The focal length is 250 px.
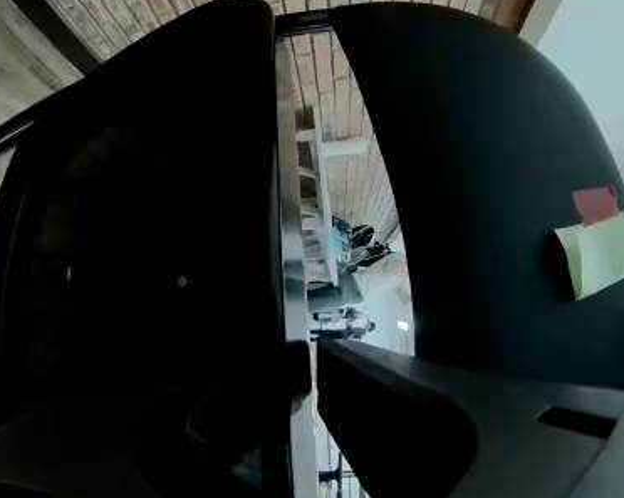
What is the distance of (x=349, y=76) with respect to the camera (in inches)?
28.34

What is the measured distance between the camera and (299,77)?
709mm

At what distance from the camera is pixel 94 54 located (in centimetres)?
46.6

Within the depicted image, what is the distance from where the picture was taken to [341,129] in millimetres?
992

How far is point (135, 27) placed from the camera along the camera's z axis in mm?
435

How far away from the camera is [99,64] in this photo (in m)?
0.500

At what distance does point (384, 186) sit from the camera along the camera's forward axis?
1.584m

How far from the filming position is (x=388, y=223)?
2400mm

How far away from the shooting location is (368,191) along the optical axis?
5.370 ft
